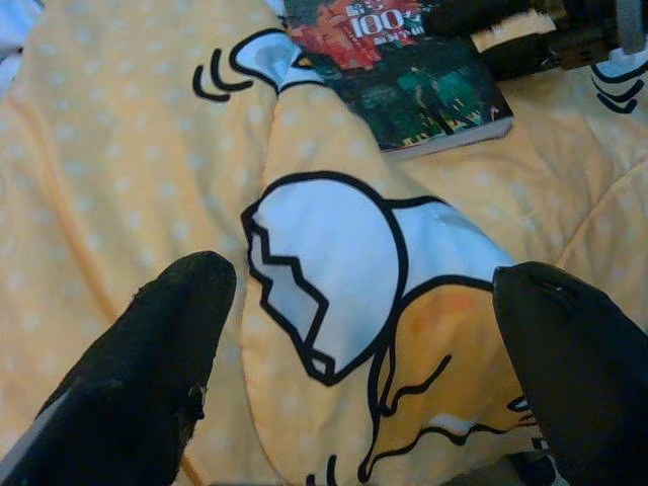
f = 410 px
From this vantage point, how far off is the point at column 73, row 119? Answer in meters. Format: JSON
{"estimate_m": 0.263}
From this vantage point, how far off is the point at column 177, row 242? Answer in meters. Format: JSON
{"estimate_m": 0.234}
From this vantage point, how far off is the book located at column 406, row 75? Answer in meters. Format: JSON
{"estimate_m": 0.315}
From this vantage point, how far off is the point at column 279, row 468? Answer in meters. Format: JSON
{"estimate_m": 0.239}
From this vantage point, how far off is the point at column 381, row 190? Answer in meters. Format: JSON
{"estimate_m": 0.246}
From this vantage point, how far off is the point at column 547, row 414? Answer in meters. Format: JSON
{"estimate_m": 0.079}
